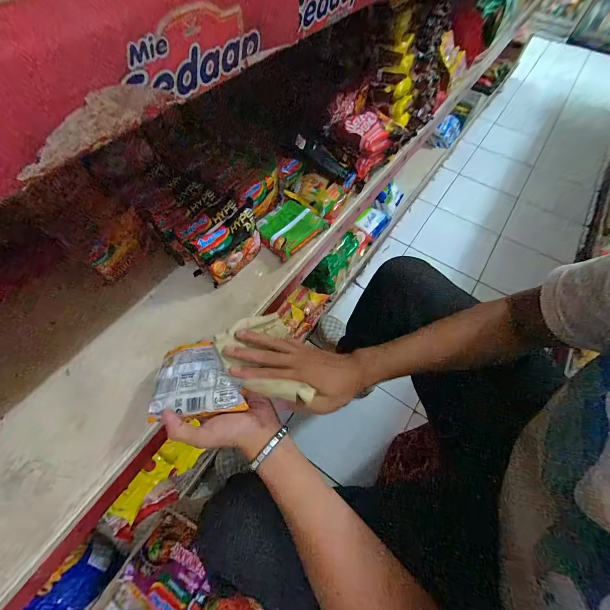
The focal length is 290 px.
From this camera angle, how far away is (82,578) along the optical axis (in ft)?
1.95

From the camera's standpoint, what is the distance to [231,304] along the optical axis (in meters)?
0.53

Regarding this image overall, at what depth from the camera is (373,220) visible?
1.14m

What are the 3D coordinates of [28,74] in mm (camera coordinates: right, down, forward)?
(-125, -104, 132)

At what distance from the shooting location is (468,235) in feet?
5.15

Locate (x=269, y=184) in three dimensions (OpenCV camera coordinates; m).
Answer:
(-0.069, -0.236, 0.576)

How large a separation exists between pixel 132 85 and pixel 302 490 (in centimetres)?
38.0

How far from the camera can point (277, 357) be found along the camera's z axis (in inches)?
14.82

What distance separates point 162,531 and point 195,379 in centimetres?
30.8

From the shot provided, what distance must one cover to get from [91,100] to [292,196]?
491 mm

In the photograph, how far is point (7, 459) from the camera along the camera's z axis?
39.4 centimetres

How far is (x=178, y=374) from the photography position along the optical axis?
37.8 centimetres

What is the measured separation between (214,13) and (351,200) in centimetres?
52.9

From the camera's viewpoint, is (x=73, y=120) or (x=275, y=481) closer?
(x=73, y=120)

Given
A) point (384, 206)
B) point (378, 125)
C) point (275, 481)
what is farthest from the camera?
point (384, 206)

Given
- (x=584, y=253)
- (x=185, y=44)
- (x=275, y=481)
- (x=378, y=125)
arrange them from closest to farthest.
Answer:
(x=185, y=44)
(x=275, y=481)
(x=378, y=125)
(x=584, y=253)

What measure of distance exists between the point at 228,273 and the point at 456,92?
1.01 m

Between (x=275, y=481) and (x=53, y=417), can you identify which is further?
(x=53, y=417)

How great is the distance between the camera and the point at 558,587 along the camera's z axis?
222 millimetres

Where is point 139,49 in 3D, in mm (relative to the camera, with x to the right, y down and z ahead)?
(-91, -142, 163)

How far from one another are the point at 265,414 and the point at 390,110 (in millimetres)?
700

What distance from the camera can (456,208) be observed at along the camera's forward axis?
1.49m

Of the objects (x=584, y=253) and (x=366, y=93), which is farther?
(x=584, y=253)
